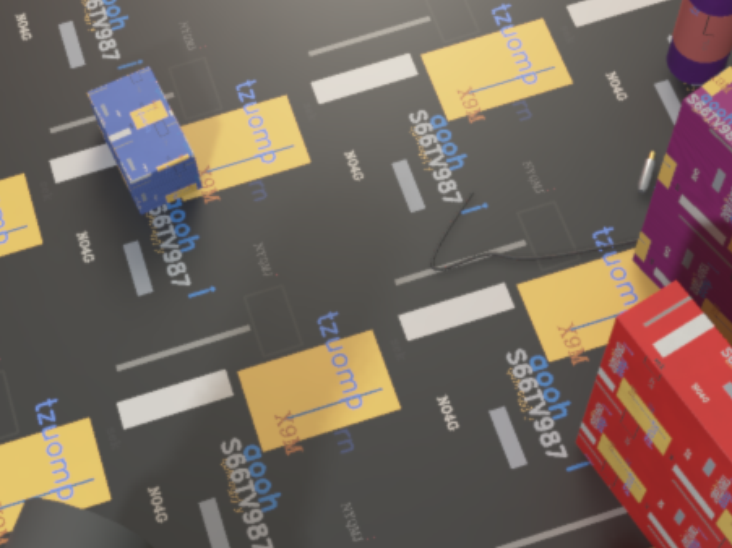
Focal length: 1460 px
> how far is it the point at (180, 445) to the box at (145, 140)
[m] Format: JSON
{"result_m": 0.30}
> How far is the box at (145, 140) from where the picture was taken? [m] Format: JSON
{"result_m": 1.42}
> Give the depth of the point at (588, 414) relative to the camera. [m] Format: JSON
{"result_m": 1.27}
